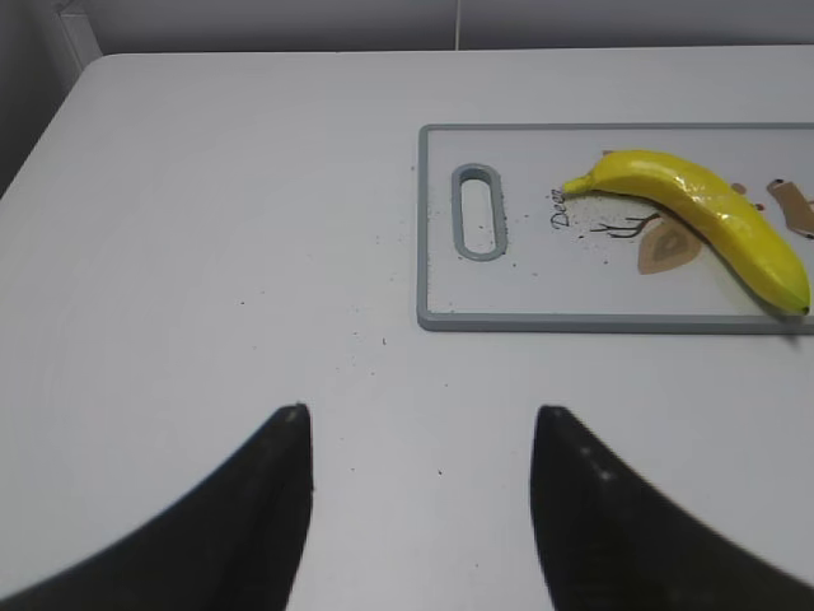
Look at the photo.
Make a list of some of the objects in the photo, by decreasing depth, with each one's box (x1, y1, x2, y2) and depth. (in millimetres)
- yellow banana: [562, 150, 810, 314], 450 mm
- gray cutting board: [417, 123, 814, 334], 445 mm

